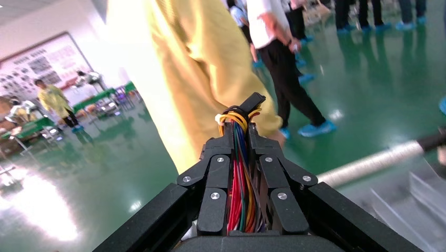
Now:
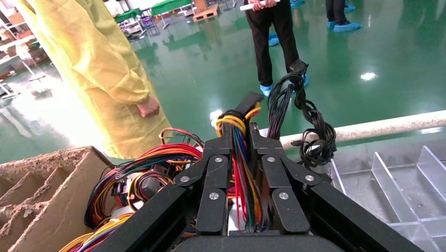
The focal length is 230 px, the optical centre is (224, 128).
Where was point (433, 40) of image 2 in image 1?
[375, 80]
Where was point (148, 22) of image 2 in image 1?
[123, 98]
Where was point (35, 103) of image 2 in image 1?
[2, 200]
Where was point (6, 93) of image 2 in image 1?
out of view
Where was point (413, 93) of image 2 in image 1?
[373, 127]
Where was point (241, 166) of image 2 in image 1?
moved
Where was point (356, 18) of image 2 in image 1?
[310, 69]
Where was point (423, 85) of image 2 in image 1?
[379, 118]
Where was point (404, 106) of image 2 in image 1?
[369, 141]
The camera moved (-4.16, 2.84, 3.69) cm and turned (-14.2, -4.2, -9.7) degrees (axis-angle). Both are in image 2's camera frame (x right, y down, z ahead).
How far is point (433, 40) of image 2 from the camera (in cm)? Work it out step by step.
Same point in image 1: (375, 80)
Lens distortion: small
With the camera's turn undone = (375, 80) rotated by (14.2, 4.2, 9.7) degrees = (425, 44)
Parallax in x = 425 - 433 = -8 px, too small to triangulate
Estimated depth ≈ 230.1 cm
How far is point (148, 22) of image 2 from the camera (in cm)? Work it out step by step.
Same point in image 1: (123, 98)
Lens distortion: small
With the camera's turn undone = (123, 98) rotated by (14.2, 4.2, 9.7) degrees = (148, 22)
Parallax in x = 148 - 148 = 0 px, too small to triangulate
Estimated depth ≈ 615.3 cm
